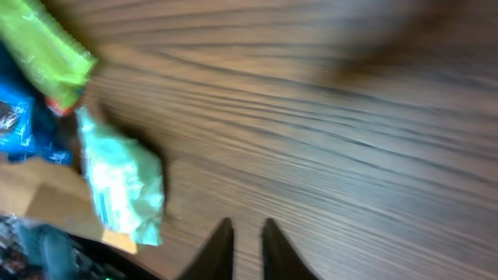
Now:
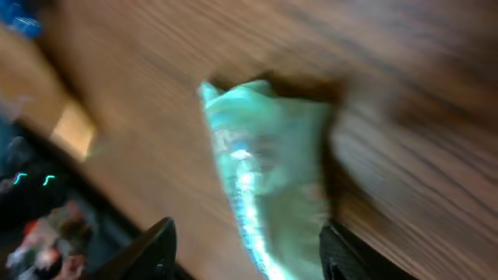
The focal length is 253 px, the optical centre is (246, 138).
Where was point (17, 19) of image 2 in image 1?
[53, 155]
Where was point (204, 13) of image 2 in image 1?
[190, 102]
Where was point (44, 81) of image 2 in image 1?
[84, 196]
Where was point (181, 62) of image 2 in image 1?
[187, 146]
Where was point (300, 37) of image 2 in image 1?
[273, 96]
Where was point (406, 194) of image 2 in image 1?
[436, 202]
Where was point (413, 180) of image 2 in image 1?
[435, 187]
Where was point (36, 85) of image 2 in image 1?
[79, 201]
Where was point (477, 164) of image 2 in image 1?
[489, 154]
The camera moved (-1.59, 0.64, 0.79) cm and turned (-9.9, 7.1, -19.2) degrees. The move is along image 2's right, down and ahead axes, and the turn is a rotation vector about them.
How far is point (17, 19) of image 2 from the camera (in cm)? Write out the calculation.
Match in image 1: (53, 155)
Lens distortion: small
Corrected for the turn = (53, 155) rotated by (9.9, -7.1, 19.2) degrees = (6, 32)
Shift in y = 32 − 19 = 13 px
Pixels from centre = 32 − 138 = -106 px
Depth = (focal length × move down − pixels from centre × move ahead) / shift = (253 × 0.64 − (-106) × 0.79) / 13 = (161.92 − (-83.74)) / 13 = 245.66 / 13 = 18.9 cm
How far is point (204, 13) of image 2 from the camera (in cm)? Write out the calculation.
Match in image 1: (190, 102)
Lens distortion: small
Corrected for the turn = (190, 102) rotated by (9.9, -7.1, 19.2) degrees = (177, 31)
Shift in x = 177 − 204 = -27 px
Pixels from centre = 177 − 246 = -69 px
Depth = (focal length × move right − pixels from centre × move ahead) / shift = (253 × (-1.59) − (-69) × 0.79) / (-27) = (-402.27 − (-54.51)) / (-27) = -347.76 / (-27) = 12.9 cm
